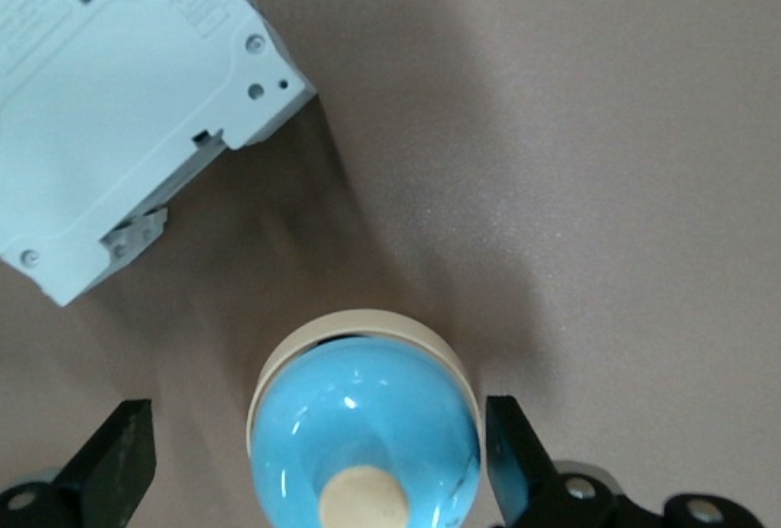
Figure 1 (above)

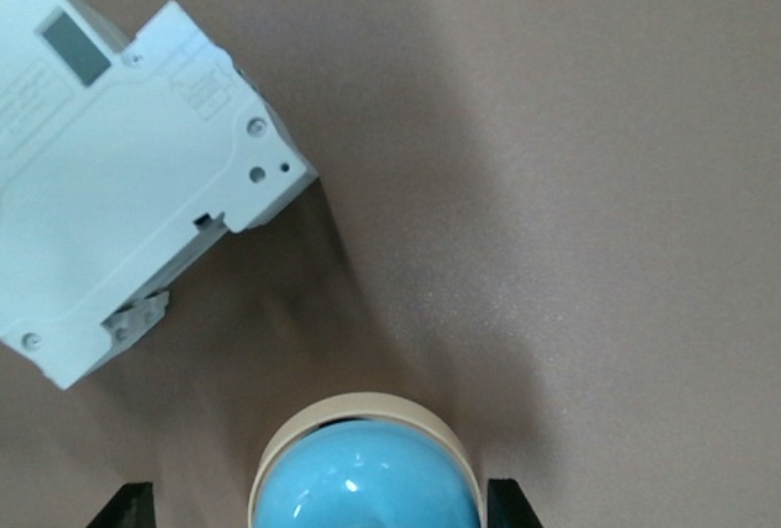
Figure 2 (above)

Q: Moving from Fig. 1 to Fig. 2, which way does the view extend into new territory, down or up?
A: up
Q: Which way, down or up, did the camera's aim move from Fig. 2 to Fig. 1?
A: down
